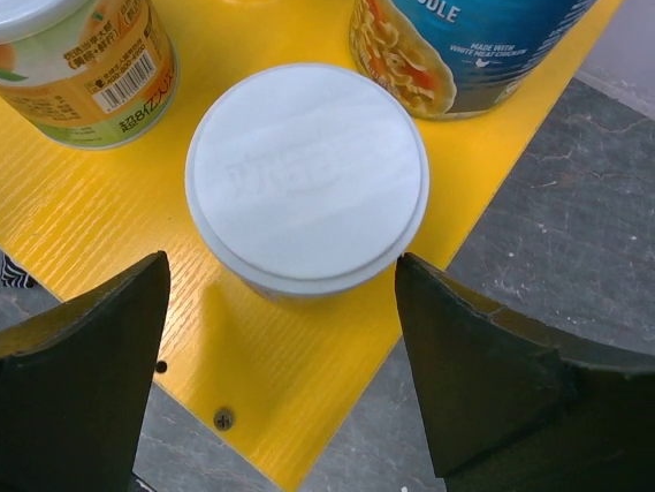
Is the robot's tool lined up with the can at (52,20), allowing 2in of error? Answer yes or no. no
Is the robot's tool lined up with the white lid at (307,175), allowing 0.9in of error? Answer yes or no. no
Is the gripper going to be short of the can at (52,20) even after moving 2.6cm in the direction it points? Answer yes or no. yes
